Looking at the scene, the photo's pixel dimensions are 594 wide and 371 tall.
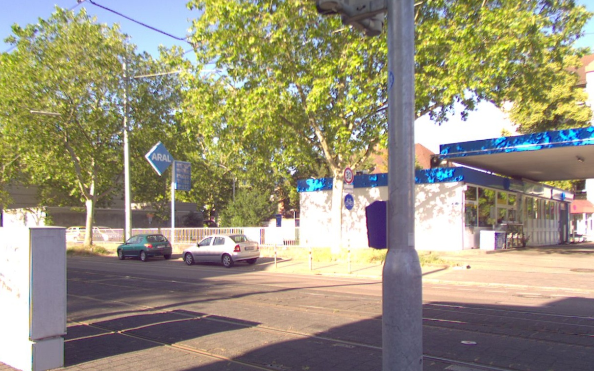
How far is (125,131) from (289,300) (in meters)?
30.8

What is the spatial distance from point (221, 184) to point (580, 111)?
141ft

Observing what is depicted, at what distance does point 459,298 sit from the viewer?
999 cm

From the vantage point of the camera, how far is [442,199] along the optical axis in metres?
23.7

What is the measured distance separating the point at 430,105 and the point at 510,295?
10.3 metres

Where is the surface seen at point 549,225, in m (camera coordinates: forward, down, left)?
(36.66, 2.91, -18.37)

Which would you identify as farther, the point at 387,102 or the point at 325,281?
the point at 325,281

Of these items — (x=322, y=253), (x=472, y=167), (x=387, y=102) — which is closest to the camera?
(x=387, y=102)

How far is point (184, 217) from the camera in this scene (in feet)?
184

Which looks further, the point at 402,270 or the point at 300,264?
the point at 300,264

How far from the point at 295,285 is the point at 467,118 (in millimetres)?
12421

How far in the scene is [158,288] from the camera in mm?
11426

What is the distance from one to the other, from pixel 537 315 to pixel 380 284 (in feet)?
21.4

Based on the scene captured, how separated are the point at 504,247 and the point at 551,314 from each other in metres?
18.0

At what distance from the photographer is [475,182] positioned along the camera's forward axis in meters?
24.3

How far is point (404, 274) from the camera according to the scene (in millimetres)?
16780

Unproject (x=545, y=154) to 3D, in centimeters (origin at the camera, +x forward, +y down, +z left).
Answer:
(2319, -133, -1131)

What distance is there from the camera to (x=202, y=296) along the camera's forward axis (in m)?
10.1

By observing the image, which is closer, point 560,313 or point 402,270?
point 560,313

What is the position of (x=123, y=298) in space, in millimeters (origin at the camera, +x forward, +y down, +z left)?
(9672, 2231, 3547)

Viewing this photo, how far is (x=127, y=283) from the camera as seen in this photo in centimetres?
1268

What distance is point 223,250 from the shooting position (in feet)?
69.1

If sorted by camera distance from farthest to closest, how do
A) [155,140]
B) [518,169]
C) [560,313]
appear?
[155,140]
[518,169]
[560,313]
